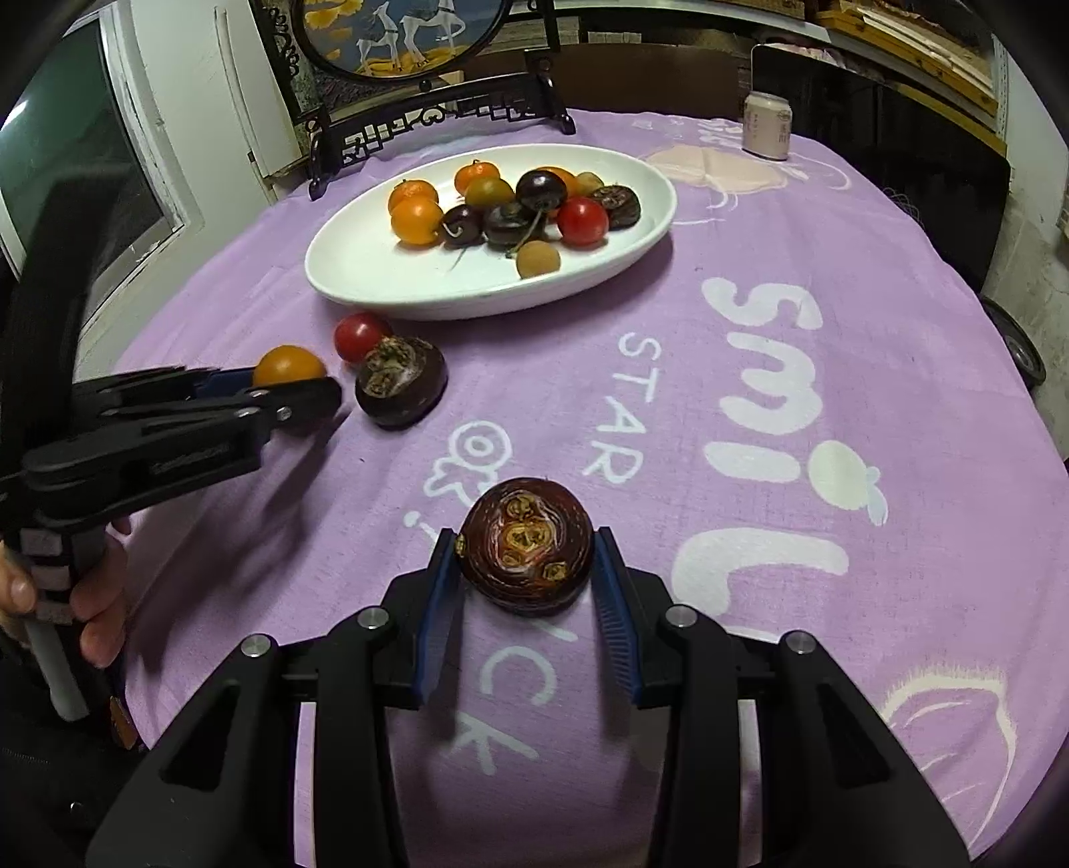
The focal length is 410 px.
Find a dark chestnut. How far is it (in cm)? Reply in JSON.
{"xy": [525, 543], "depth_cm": 10.8}
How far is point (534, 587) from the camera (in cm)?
10.3
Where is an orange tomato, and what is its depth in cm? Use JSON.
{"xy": [409, 188], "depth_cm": 26.0}
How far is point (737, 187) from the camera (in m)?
0.293
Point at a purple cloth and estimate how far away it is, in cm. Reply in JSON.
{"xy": [800, 426], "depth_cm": 14.7}
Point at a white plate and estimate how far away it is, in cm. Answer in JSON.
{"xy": [358, 263], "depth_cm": 25.9}
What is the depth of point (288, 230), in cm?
38.9
